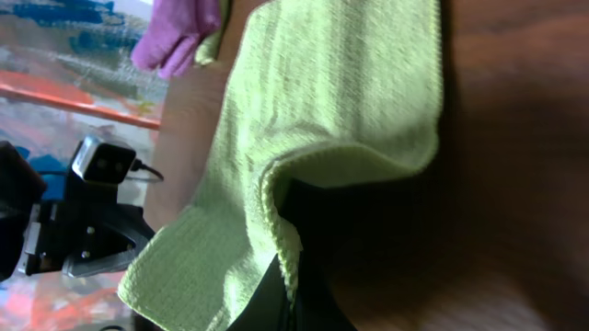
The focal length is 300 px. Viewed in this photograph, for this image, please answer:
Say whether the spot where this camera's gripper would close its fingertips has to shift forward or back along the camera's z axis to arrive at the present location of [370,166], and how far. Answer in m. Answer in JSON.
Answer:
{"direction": "forward", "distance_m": 0.027}

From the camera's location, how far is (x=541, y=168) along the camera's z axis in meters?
0.089

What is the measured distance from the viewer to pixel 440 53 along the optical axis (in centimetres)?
12.6

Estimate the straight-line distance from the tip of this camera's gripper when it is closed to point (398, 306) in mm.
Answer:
57

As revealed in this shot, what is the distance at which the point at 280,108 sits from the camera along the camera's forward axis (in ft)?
0.719

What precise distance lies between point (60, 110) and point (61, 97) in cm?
4.9

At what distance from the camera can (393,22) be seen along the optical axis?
149mm

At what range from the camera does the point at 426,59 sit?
0.129 metres

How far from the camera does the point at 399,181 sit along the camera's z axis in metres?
0.132

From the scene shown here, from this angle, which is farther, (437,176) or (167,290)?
(167,290)

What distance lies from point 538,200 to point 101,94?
51.81 inches

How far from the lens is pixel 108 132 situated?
1132 millimetres

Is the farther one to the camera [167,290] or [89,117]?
[89,117]

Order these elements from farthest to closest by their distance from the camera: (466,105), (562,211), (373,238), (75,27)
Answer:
(75,27)
(373,238)
(466,105)
(562,211)

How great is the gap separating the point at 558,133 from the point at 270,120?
17.1 centimetres

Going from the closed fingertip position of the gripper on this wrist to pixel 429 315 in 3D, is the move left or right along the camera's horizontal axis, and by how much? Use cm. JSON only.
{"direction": "right", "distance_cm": 5.1}

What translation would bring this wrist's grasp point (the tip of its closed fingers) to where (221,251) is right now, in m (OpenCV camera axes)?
(-0.052, 0.030, 0.125)

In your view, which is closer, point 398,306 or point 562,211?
point 562,211

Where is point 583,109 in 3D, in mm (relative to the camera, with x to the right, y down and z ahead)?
(82, -15, 83)

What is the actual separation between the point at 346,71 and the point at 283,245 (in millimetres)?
118

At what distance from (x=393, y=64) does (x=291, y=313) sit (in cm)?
12.3

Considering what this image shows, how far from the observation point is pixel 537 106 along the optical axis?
9.3 centimetres

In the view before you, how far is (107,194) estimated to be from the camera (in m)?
0.300

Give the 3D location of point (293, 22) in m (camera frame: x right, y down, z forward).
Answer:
(0.001, -0.109, 0.229)

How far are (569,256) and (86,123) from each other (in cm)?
132.8

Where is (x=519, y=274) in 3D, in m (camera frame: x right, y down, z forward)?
(0.069, 0.033, 0.089)

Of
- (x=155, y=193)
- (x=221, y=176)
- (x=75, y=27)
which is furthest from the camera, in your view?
(x=75, y=27)
